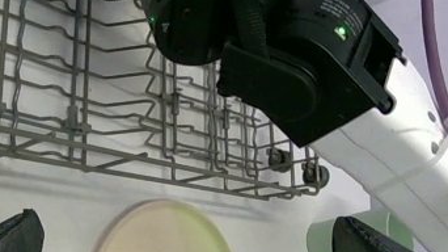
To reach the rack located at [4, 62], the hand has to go left.
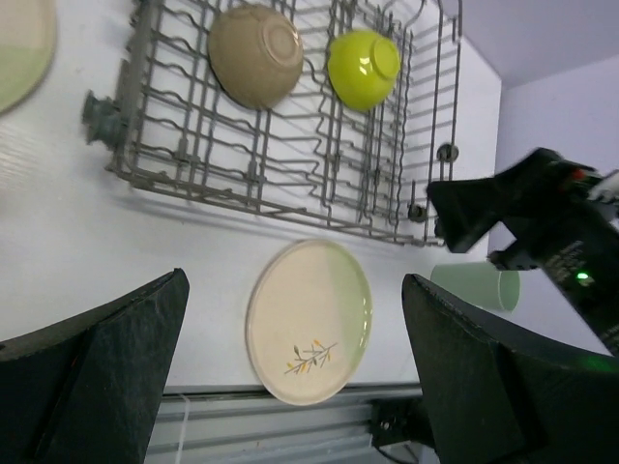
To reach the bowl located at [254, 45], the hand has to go left.
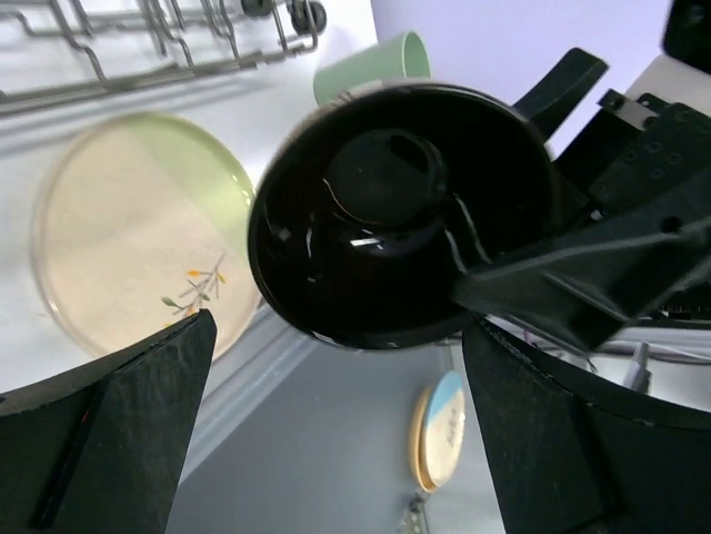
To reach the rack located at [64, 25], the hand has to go left.
